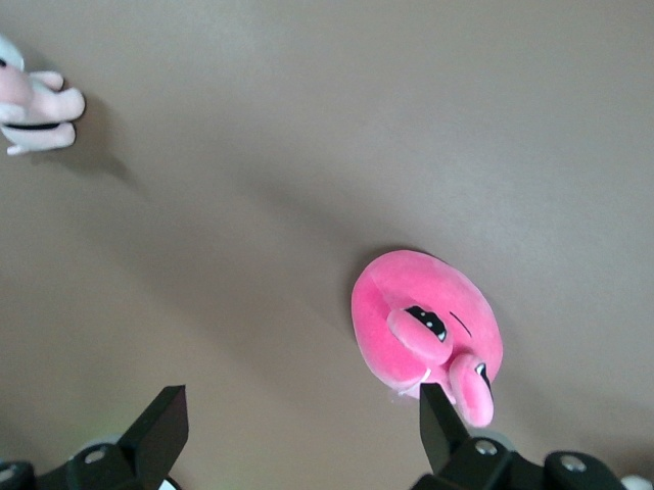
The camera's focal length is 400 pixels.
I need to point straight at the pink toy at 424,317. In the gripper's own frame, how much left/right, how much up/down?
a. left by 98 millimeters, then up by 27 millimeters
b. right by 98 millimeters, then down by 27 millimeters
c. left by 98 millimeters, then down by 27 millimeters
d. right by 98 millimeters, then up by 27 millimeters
b. right by 98 millimeters, then down by 27 millimeters
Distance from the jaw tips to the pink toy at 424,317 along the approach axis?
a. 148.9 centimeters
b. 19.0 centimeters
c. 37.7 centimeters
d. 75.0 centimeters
b. 19.0 centimeters
